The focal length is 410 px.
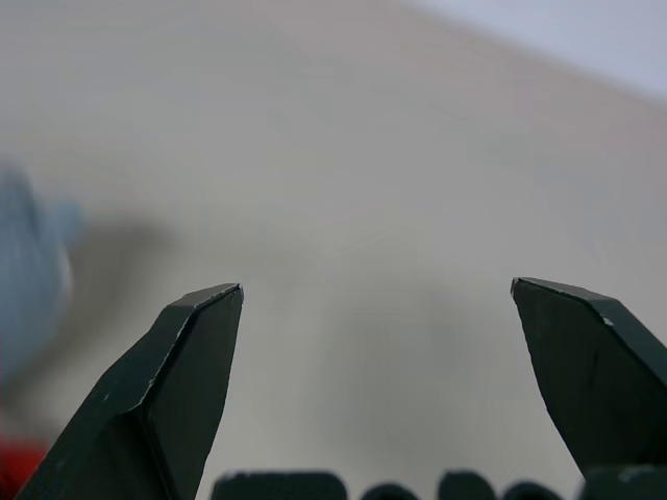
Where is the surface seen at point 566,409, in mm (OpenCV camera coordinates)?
(47, 32, 80)

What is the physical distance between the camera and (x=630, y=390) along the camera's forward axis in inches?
2.53

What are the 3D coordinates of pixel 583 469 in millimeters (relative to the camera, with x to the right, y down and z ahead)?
(47, 41, 75)

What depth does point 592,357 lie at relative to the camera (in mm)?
73

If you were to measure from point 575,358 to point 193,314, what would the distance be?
73mm

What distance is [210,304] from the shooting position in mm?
82

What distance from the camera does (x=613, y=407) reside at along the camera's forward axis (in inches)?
2.67

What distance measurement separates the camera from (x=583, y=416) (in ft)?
0.247

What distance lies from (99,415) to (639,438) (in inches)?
3.16

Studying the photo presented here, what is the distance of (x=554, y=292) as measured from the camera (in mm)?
85

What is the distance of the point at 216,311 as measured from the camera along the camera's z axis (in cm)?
8.4

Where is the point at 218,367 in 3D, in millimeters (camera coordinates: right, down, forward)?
(-23, 24, 85)

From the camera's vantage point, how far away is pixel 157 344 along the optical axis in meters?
0.067

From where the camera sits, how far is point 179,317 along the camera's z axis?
7.4cm
